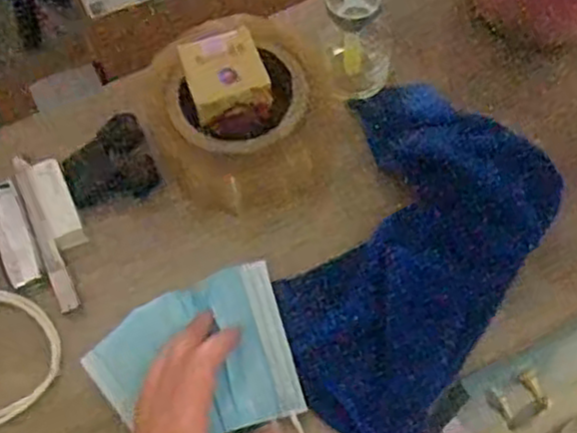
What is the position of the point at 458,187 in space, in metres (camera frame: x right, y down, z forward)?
(0.108, -0.018, 0.465)

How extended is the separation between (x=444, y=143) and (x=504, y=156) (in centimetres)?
3.9

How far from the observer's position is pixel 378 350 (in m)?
0.448

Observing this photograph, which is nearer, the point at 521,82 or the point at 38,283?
the point at 38,283

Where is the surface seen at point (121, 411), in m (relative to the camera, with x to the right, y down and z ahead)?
(-0.098, 0.114, 0.430)

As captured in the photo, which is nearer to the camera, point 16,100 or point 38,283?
point 38,283

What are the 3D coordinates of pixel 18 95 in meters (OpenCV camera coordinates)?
(-0.408, -0.182, 1.113)

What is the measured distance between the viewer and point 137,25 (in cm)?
75.2

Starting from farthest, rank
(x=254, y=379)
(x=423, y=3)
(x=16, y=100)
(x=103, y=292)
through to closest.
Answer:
(x=16, y=100) → (x=423, y=3) → (x=103, y=292) → (x=254, y=379)

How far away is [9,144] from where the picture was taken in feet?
2.108

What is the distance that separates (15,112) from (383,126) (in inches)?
31.37

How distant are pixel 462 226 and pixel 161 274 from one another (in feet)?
0.653

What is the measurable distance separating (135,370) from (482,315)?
21.7 cm

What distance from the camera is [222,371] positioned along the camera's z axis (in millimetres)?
435

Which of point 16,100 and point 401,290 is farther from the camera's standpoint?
point 16,100

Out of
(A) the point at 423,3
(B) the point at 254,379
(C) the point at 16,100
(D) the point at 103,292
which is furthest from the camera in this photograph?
(C) the point at 16,100

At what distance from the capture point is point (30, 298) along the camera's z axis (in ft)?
1.530

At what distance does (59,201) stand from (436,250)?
246 millimetres

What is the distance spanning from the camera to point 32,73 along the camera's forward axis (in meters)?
1.122

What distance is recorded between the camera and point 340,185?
0.507 metres

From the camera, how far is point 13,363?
0.459 meters

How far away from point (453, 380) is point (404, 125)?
165mm

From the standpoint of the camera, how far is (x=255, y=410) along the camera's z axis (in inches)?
17.00
